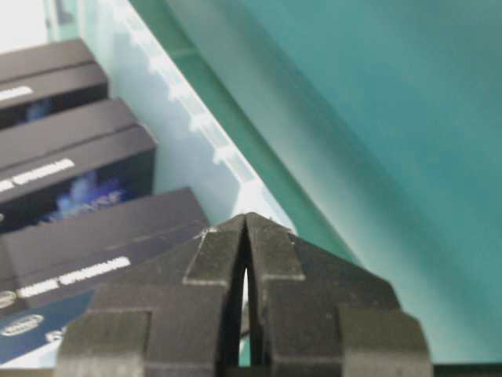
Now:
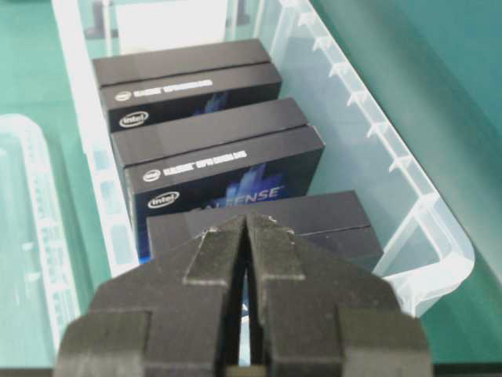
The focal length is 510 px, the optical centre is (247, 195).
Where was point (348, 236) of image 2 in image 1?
[184, 233]
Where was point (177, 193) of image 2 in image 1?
[1, 215]
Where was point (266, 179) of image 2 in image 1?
[101, 185]
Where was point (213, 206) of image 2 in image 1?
[47, 221]
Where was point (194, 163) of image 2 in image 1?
[14, 180]
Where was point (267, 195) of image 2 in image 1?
[109, 201]
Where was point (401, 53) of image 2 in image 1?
[241, 39]
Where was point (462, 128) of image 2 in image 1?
[303, 107]
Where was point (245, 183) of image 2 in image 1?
[78, 192]
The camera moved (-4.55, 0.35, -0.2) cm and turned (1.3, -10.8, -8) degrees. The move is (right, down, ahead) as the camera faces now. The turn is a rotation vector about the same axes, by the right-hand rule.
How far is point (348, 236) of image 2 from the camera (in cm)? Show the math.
In image 1: (184, 233)
Lens distortion: small
With the camera's turn undone = (184, 233) rotated by (-1.3, 10.8, 8) degrees = (275, 242)
Disparity in x = 275 - 348 = -73 px
Pixels from centre = 275 - 247 = 28 px
Depth = (focal length * move right - pixels from centre * move ahead) / disparity = (510 * (-4.55) - 28 * (-0.2)) / (-73) = (-2320.5 - (-5.6)) / (-73) = -2314.9 / (-73) = 31.7 cm
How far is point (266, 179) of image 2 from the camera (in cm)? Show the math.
In image 1: (101, 185)
Lens distortion: small
With the camera's turn undone = (101, 185) rotated by (-1.3, 10.8, 8) degrees = (202, 184)
Disparity in x = 202 - 266 = -64 px
Pixels from centre = 202 - 247 = -45 px
Depth = (focal length * move right - pixels from centre * move ahead) / disparity = (510 * (-4.55) - (-45) * (-0.2)) / (-64) = (-2320.5 - 9) / (-64) = -2329.5 / (-64) = 36.4 cm
